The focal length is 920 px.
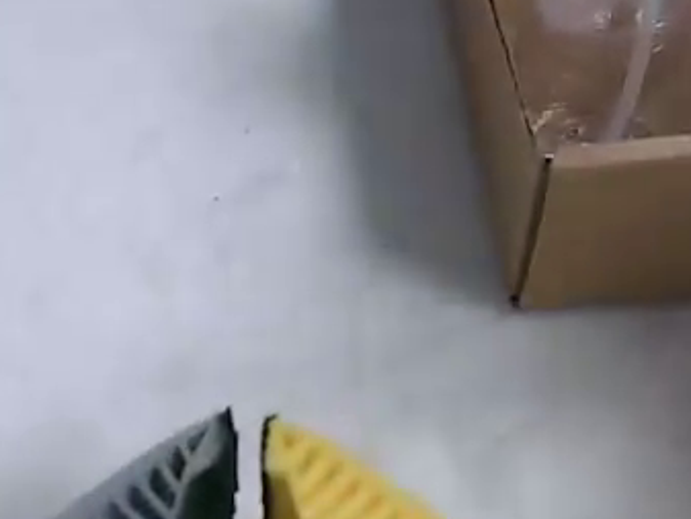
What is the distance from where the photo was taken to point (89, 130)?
0.818 feet

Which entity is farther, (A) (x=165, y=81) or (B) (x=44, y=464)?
(A) (x=165, y=81)

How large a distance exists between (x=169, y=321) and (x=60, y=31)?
0.357 ft

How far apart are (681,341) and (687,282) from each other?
0.51 inches

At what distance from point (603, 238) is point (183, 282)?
0.097 meters

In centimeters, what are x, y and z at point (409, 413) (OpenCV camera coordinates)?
(1.4, 3.3, 19.8)

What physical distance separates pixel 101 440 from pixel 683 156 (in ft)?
0.429

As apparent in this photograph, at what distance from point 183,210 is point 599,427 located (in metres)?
0.111

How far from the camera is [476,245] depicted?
220 mm

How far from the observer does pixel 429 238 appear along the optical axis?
0.222 m

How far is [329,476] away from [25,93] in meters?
0.184

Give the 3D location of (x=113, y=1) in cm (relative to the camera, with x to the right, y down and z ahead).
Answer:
(-7.0, -7.8, 27.7)

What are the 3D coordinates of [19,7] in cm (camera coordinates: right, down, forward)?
(-9.9, -7.7, 27.9)

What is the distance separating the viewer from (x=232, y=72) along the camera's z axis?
0.257m

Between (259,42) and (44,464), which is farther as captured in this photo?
(259,42)

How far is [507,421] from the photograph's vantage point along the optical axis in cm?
19.6

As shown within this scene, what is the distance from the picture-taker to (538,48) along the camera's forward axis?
24.9 centimetres

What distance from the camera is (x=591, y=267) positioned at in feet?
0.648

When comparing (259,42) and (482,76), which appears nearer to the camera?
(482,76)

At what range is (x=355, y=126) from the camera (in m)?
0.243

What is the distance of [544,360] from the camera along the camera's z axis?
20.3cm
